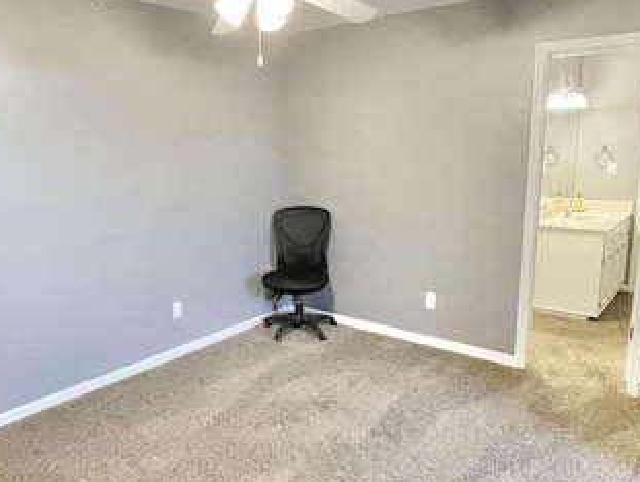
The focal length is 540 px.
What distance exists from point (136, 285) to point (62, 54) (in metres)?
1.45

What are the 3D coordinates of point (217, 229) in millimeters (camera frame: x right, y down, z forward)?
(-777, -82, 3972)

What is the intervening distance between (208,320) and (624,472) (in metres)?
2.73

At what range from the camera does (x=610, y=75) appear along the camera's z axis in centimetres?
504

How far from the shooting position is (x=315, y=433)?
2.79 metres

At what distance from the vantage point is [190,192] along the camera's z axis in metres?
3.74

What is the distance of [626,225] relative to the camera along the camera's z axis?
4.87m

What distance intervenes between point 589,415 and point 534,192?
1.33 m

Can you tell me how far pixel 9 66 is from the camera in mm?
2731

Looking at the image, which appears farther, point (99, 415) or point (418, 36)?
point (418, 36)

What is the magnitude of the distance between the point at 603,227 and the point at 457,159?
5.07 ft

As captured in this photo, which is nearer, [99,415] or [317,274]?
[99,415]

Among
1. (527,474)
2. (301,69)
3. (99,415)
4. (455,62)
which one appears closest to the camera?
(527,474)

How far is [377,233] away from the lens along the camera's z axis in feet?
13.5

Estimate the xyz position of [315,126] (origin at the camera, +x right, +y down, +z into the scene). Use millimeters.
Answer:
(-44, -905, 4262)

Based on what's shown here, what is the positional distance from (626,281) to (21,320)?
510 centimetres

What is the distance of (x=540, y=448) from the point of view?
105 inches

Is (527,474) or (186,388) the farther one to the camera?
(186,388)

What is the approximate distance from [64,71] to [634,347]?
3.62 m

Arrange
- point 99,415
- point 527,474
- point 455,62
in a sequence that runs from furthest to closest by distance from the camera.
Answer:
point 455,62, point 99,415, point 527,474

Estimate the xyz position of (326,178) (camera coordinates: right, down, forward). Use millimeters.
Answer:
(38, -500, 4297)

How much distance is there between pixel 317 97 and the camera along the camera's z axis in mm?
4206

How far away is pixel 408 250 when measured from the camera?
399 cm
